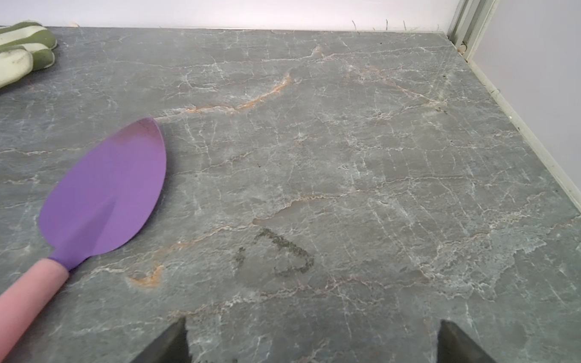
Question: In this picture, how far from the camera is the point at column 64, row 304 (inches)? Digits only.
Answer: 6.7

Question: Can you estimate how far the purple trowel at pixel column 106, row 194 is from the point at column 128, row 119 (inches)? Digits only.
Answer: 3.4

Question: From the viewpoint of this shot, is the point at column 568, row 206 under 3.8 inches away? (Y/N)
Answer: N.

